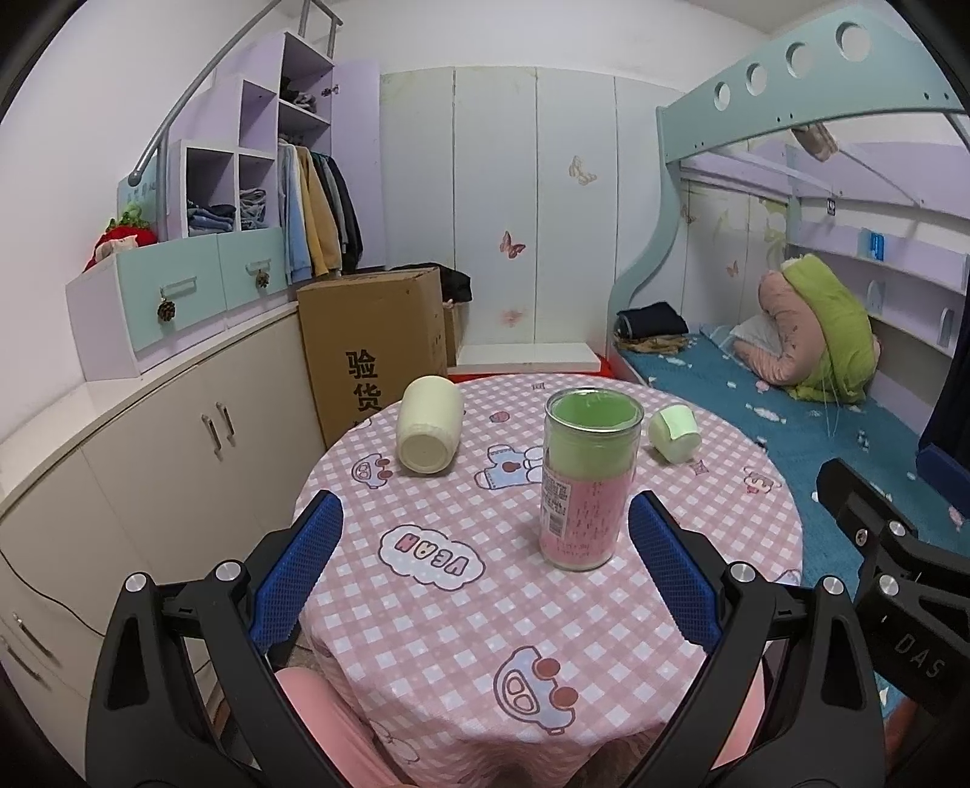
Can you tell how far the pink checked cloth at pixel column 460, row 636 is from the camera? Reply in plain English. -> The camera is separated from the pink checked cloth at pixel column 460, row 636 by 21.7 centimetres.
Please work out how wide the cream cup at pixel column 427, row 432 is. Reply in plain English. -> The true width of the cream cup at pixel column 427, row 432 is 7.0 centimetres.
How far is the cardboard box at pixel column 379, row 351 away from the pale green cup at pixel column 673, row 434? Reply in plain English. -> A straight line from the cardboard box at pixel column 379, row 351 to the pale green cup at pixel column 673, row 434 would be 97.4 centimetres long.
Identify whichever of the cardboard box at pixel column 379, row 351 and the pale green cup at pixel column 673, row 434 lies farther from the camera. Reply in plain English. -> Between the cardboard box at pixel column 379, row 351 and the pale green cup at pixel column 673, row 434, the one lying at greater depth is the cardboard box.
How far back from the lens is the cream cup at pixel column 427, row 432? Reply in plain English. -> The camera sees the cream cup at pixel column 427, row 432 at a depth of 36.9 centimetres.
